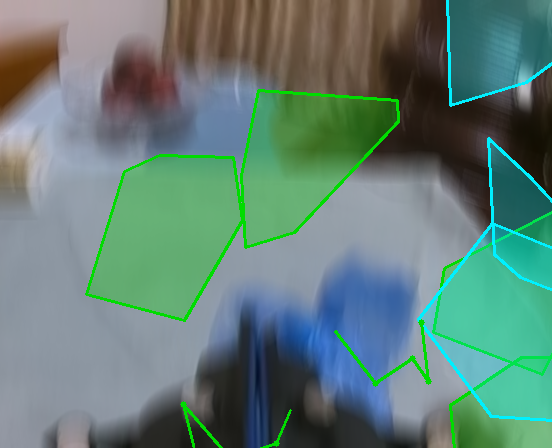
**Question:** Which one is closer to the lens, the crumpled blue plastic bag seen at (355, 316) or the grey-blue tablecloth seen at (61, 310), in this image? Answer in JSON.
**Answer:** {"value": "crumpled blue plastic bag"}

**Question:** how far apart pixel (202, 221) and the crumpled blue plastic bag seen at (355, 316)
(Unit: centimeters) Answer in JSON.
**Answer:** {"value_cm": 35.7}

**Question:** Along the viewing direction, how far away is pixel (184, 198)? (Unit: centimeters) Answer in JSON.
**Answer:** {"value_cm": 50.2}

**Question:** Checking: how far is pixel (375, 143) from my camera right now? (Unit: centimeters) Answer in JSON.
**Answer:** {"value_cm": 143.0}

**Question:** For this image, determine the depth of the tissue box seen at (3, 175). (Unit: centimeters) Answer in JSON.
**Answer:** {"value_cm": 42.7}

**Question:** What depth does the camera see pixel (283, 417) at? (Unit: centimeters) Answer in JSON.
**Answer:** {"value_cm": 7.8}

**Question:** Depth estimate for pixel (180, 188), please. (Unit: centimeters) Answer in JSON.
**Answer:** {"value_cm": 51.4}

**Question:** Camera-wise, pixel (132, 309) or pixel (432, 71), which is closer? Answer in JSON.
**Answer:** {"value": "pixel (132, 309)"}

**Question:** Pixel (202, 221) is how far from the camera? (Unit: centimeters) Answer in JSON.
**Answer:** {"value_cm": 47.3}

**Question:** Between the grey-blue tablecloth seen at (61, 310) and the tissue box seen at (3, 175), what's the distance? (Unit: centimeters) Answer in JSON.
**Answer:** {"value_cm": 23.1}

